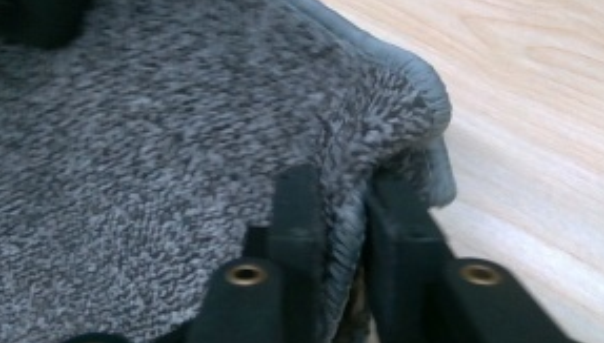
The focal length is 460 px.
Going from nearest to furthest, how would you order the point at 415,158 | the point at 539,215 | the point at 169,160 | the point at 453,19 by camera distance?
1. the point at 415,158
2. the point at 169,160
3. the point at 539,215
4. the point at 453,19

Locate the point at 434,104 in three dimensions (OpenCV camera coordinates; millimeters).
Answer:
(23, -12, 80)

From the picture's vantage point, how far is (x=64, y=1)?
0.317 feet

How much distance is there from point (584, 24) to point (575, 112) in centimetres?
3.8

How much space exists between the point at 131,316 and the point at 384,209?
0.07 m

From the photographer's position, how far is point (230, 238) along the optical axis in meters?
0.10

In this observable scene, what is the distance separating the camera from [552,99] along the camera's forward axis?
0.15m

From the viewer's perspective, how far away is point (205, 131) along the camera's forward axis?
0.11 meters

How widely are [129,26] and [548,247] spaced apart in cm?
12.9

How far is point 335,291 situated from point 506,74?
116 mm

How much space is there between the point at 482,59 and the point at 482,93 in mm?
14

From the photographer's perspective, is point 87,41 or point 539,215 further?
point 539,215

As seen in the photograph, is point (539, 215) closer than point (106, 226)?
No

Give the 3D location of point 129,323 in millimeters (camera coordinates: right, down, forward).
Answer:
(-41, 36, 108)

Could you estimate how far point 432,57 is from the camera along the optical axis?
0.17 metres

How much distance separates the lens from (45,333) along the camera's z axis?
0.11 metres

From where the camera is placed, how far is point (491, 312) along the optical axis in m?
0.06

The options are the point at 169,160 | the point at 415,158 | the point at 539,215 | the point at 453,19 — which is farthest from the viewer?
the point at 453,19

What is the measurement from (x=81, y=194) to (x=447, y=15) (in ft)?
0.47

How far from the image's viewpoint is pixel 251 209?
10.3 centimetres

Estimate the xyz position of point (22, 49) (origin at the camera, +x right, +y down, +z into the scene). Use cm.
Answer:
(-6.9, -3.0, 11.1)

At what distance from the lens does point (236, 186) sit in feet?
0.35

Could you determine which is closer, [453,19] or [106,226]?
[106,226]
